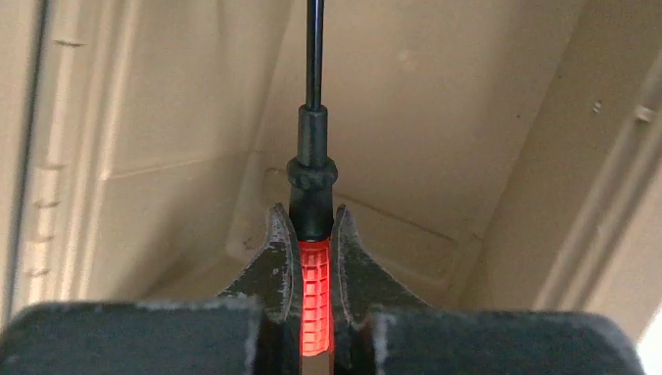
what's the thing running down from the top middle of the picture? It looks like a screwdriver with a dark shaft and a black and red handle.
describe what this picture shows Black gripper fingers hold a black and red handled tool, likely a screwdriver, with its shaft pointing up, in front of what looks like the inside of a beige plastic bin.
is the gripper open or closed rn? Closed on an object
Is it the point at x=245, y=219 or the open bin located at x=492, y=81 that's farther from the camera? the point at x=245, y=219
